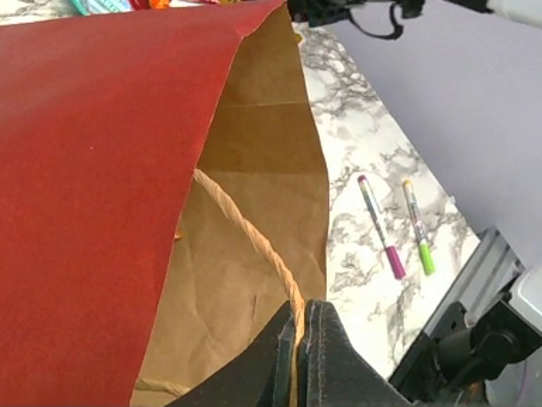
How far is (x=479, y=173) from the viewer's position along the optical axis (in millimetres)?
831

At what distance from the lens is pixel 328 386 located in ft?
0.276

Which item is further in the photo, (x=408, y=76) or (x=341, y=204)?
(x=408, y=76)

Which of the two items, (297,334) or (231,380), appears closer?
(231,380)

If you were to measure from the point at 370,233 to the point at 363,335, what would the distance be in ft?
0.460

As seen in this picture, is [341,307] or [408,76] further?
[408,76]

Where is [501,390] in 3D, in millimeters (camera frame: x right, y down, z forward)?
(302, 245, 680)

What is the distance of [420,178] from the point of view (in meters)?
0.801

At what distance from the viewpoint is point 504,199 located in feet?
2.694

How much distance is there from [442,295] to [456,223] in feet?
0.475

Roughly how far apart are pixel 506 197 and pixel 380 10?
0.339 m

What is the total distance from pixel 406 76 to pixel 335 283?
0.394m

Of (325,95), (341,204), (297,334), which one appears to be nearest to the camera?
(297,334)

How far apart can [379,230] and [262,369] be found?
606mm

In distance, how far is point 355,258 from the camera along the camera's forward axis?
25.04 inches

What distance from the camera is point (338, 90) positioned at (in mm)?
777

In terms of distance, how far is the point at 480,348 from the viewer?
1.803 feet

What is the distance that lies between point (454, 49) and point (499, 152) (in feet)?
0.539

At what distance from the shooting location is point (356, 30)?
2.798 ft

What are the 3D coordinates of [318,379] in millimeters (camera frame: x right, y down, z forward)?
(8, 28, 87)

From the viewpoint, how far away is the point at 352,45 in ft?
2.855

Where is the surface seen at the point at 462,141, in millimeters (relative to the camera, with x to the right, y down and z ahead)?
(293, -95, 826)

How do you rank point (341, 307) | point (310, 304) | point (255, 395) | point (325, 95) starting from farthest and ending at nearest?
point (325, 95), point (341, 307), point (310, 304), point (255, 395)
